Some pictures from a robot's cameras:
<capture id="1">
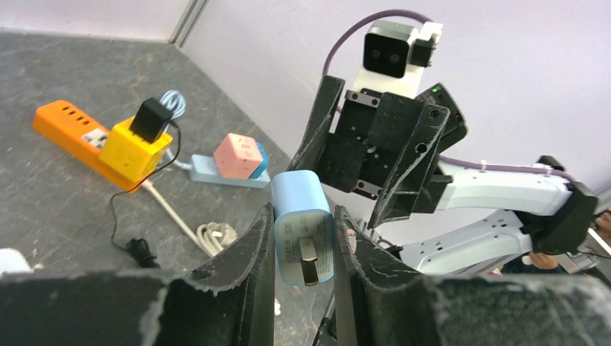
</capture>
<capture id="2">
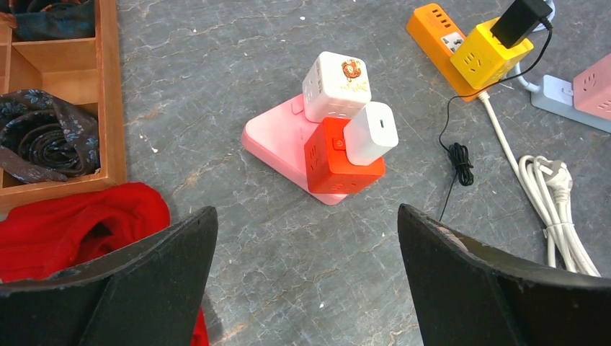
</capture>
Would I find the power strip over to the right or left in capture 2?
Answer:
right
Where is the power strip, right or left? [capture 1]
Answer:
left
